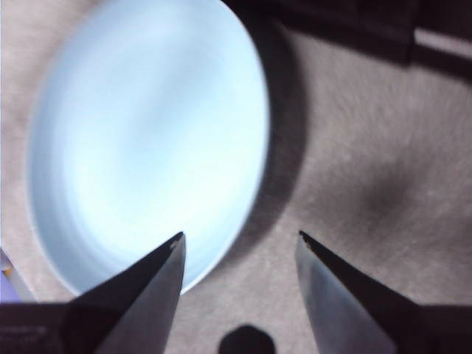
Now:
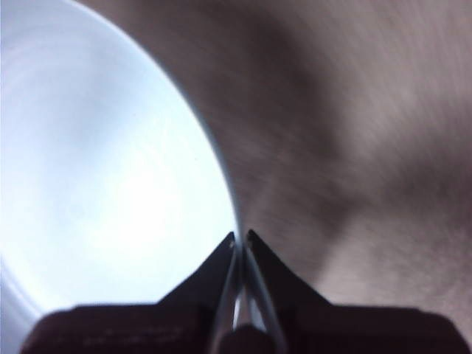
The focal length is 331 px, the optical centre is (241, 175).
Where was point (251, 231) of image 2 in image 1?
on the gripper
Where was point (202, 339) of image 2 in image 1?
on the gripper
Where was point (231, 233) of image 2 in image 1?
on the gripper
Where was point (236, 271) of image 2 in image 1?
on the gripper
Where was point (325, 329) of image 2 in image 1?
on the gripper
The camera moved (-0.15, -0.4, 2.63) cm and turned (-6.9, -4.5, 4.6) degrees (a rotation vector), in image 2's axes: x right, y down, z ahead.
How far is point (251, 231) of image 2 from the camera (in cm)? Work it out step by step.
Same point in image 1: it moves with the camera, so can't triangulate
Estimated depth ~ 13.0 cm
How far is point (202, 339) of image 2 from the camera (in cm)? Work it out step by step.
Same point in image 1: it moves with the camera, so can't triangulate
Estimated depth ~ 6.2 cm
